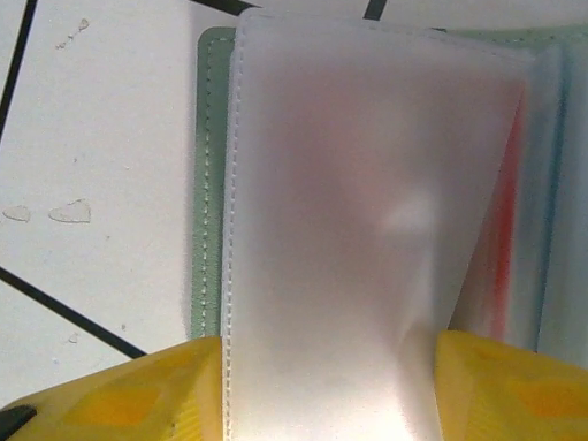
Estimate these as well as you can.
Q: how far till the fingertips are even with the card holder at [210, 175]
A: 4 centimetres along the approach axis.
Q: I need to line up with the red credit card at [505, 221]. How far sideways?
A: From here, 4 centimetres right.
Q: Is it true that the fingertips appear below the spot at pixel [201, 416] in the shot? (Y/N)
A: N.
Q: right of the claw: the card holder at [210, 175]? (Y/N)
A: N
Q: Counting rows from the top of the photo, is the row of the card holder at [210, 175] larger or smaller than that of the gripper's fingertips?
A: The row number is smaller for the card holder at [210, 175].
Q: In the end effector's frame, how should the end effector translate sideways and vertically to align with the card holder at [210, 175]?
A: Move 3 centimetres left and 2 centimetres up.
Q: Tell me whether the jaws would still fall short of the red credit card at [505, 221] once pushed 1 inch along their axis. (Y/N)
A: N
